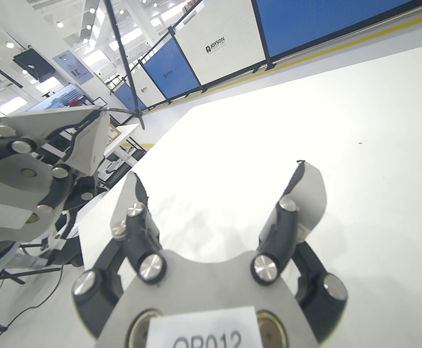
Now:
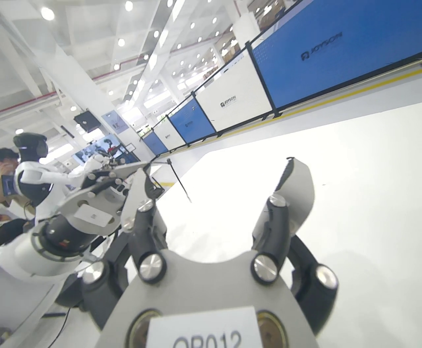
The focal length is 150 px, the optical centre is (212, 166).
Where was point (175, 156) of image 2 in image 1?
[155, 114]
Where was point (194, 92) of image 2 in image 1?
[172, 28]
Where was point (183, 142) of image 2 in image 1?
[163, 97]
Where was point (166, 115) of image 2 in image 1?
[139, 61]
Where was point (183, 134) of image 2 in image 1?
[162, 88]
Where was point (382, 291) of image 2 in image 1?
out of view
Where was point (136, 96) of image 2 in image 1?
[97, 32]
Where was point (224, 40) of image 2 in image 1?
out of view
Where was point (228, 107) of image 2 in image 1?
[216, 53]
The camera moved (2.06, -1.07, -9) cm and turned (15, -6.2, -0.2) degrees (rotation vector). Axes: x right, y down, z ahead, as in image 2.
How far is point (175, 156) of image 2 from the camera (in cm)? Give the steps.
Match in image 1: (155, 114)
Lens distortion: small
Without the rotation = (155, 114) rotated by (-15, 6.2, 0.2) degrees = (175, 156)
Disparity in x = 175 - 175 = 0 px, too small to triangulate
Depth ≈ 401.4 cm
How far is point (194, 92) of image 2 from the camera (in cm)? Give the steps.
Match in image 1: (172, 28)
Lens distortion: small
Without the rotation = (172, 28) rotated by (-15, 6.2, 0.2) degrees = (195, 89)
Disparity in y = 89 - 92 = -3 px, too small to triangulate
Depth ≈ 292.1 cm
